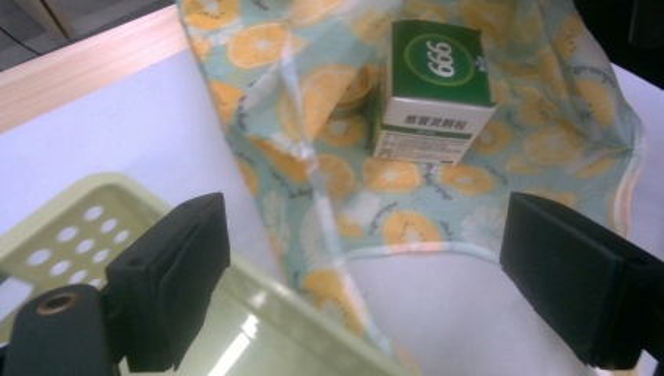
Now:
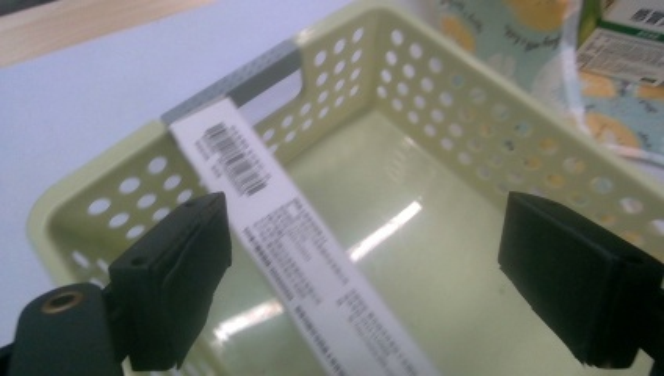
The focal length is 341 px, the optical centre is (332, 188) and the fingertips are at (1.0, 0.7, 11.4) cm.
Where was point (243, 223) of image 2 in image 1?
out of view
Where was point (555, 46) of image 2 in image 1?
[310, 196]
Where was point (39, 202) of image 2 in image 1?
out of view
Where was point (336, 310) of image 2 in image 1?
out of view
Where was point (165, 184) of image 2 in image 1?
out of view
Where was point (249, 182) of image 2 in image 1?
out of view
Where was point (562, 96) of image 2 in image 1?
[325, 246]
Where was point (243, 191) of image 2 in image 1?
out of view
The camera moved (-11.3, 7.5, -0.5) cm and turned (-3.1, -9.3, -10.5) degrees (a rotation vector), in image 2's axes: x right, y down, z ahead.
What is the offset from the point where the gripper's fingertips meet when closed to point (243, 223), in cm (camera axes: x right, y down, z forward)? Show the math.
In image 1: out of view, so can't triangulate
Estimated depth ≈ 12.4 cm
Right of the camera = (x - centre x) * depth / focal length = (243 - 332) * 12.4 / 341 = -3.2 cm
Down from the camera = (y - centre y) * depth / focal length = (223 - 188) * 12.4 / 341 = 1.3 cm
From the fingertips = (right, down, depth) - fingertips = (-3.2, 1.3, 12.4) - (1.0, 0.7, 11.4) = (-4.2, 0.6, 1.0) cm
Between the fingers? maybe
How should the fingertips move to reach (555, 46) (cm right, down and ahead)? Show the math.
In image 1: (310, 196)
Lens distortion: small
With the camera's turn undone = (310, 196) rotated by (3.1, 9.3, 10.5) degrees = (366, 179)
Shift in x = 366 - 555 = -189 px
Pixels from centre = 366 - 332 = 34 px
Depth = (focal length * move right - pixels from centre * move ahead) / shift = (341 * (-11.3) - 34 * (-0.5)) / (-189) = (-3853.3 - (-17)) / (-189) = -3836.3 / (-189) = 20.3 cm
Right of the camera ≈ 13.4 cm
Down from the camera ≈ -8.6 cm
From the fingertips = (right, down, depth) - fingertips = (13.4, -8.6, 20.3) - (1.0, 0.7, 11.4) = (12.4, -9.3, 8.9) cm
Between the fingers? no
